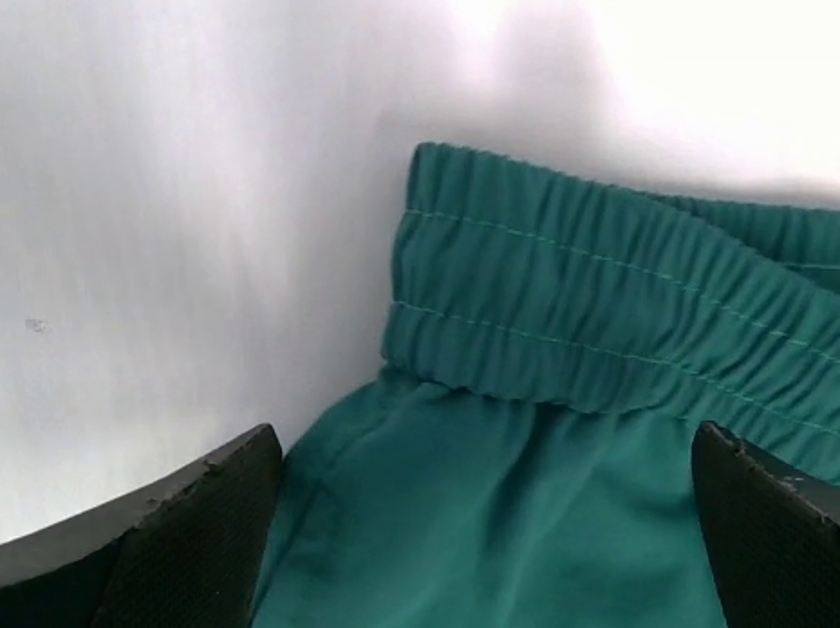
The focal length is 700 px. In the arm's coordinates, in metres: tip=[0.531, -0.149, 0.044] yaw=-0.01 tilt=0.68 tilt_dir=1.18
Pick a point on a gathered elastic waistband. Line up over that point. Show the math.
Gathered elastic waistband: pixel (667, 331)
Going straight down, the gripper lands at: (470, 421)
Offset right in the picture ≈ 0.046 m
Offset up in the picture ≈ 0.018 m
Picture right, in the arm's axes = (cos(yaw), sin(yaw)) = (cos(-0.01), sin(-0.01)) = (1.000, -0.010)
Picture up, in the arm's axes = (-sin(yaw), cos(yaw)) = (0.010, 1.000)
Move = offset right * picture right + offset up * picture up = 0.046 * (1.000, -0.010) + 0.018 * (0.010, 1.000) = (0.046, 0.018) m
Goal = tip + move = (0.531, -0.149) + (0.046, 0.018) = (0.577, -0.131) m
Length of the move = sqrt(0.046^2 + 0.018^2) = 0.049 m
Lined up to begin with (within 0.02 m)? 0.049 >= 0.02, so no
